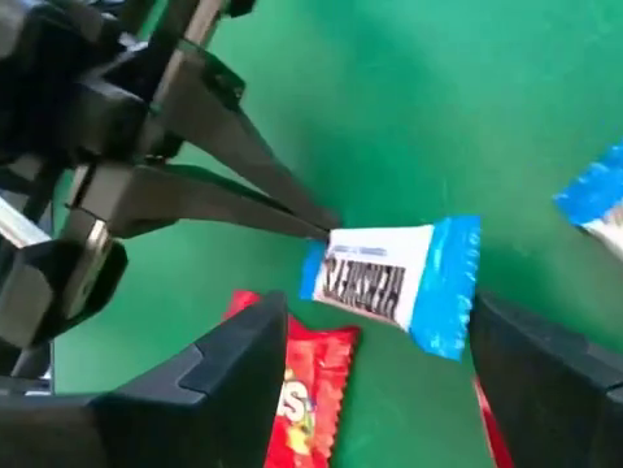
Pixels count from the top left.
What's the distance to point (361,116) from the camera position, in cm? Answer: About 17.6 centimeters from the camera.
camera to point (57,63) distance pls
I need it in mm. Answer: Estimated at 131 millimeters.
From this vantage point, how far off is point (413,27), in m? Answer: Depth: 0.165 meters.
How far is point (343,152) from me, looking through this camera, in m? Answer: Maybe 0.180 meters.
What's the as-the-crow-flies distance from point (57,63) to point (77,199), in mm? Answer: Best guess: 48 millimeters.
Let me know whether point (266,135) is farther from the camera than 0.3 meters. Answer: no
